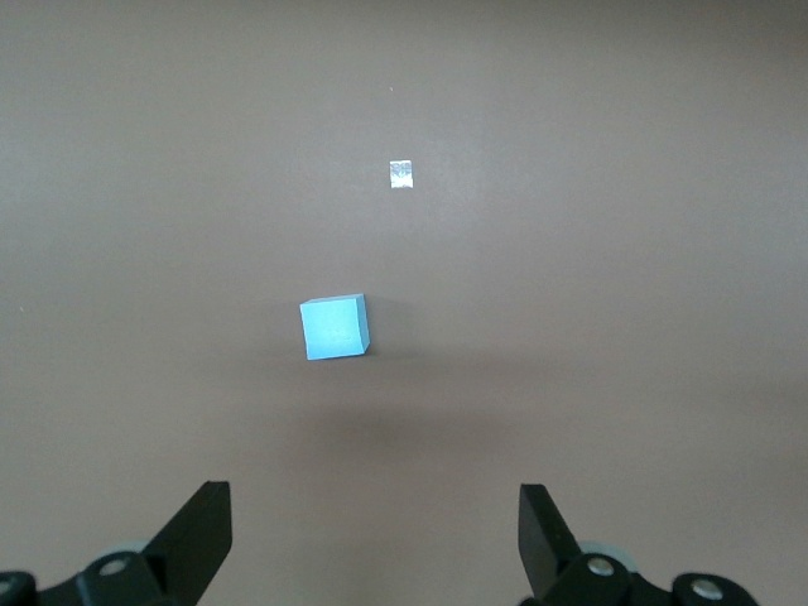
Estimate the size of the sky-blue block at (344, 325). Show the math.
True span ≈ 6.7 cm
Opposite edges: (304, 330), (367, 323)
Span in pixels = √((367 − 304)² + (330 − 323)²) = 63 px
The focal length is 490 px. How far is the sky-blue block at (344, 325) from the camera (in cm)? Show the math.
Distance = focal length × true span / span in pixels = 490 × 6.7 / 63 = 52.1 cm
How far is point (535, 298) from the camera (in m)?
0.56
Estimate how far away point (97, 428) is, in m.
0.60
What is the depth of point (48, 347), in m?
0.58
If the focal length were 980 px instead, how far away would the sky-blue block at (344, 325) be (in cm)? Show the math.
Distance = focal length × true span / span in pixels = 980 × 6.7 / 63 = 104.2 cm
